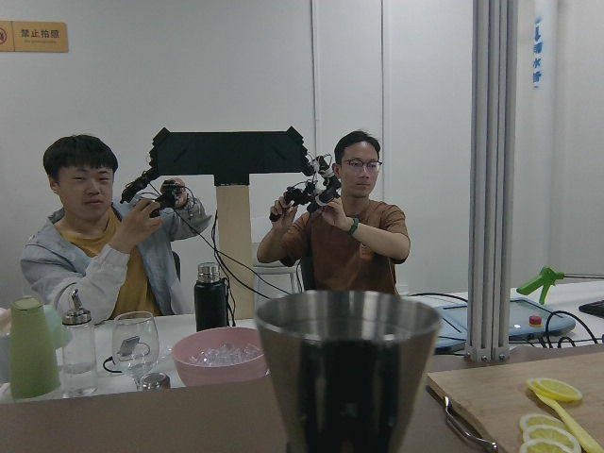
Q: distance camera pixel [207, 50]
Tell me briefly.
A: Pixel [207, 50] is at a depth of 2.46 metres.
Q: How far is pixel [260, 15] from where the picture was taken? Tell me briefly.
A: The scene depth at pixel [260, 15] is 2.49 metres.
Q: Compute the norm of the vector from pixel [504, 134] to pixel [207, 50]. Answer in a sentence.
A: Pixel [207, 50] lies at a distance from pixel [504, 134] of about 2.13 metres.
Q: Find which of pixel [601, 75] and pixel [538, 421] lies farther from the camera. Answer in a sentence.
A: Comparing pixel [601, 75] with pixel [538, 421], the object at greater depth is pixel [601, 75].
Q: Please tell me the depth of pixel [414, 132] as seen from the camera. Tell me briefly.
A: The distance from the camera to pixel [414, 132] is 2.73 metres.
